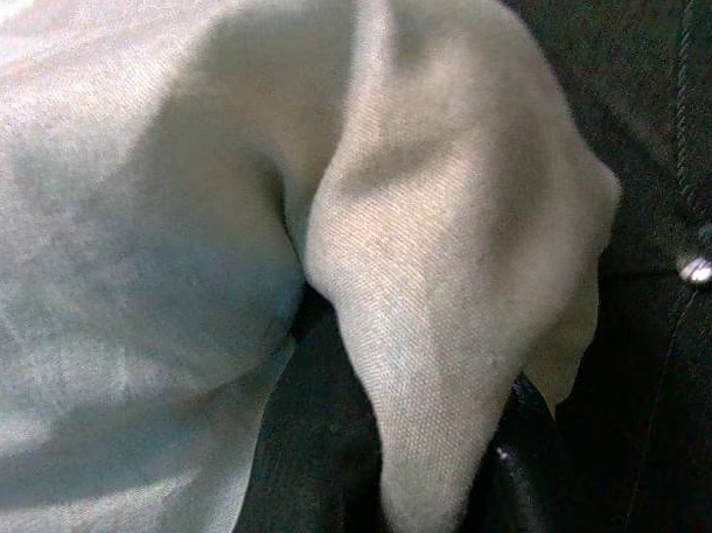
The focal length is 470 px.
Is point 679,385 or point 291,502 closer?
point 291,502

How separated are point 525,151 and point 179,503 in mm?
83

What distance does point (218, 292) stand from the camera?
0.232 ft

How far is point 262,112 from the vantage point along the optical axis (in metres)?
0.064

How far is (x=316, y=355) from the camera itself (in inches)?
2.59

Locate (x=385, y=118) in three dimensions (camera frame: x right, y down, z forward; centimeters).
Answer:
(0.4, -1.9, 6.2)

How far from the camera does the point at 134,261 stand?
0.204 feet

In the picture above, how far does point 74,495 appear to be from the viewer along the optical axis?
0.085m

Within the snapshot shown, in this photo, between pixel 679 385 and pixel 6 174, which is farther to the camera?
pixel 679 385

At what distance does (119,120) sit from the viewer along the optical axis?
5.7 cm

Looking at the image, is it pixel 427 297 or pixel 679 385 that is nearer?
pixel 427 297

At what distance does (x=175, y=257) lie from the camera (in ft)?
0.210

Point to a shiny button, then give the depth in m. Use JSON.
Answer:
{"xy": [700, 268], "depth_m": 0.139}

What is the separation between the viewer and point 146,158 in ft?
0.188

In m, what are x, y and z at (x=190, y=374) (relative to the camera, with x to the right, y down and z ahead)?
(-0.027, 0.017, 0.076)

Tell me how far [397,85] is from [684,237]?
123mm

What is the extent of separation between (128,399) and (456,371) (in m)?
0.052

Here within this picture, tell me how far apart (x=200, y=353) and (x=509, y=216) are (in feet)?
0.166
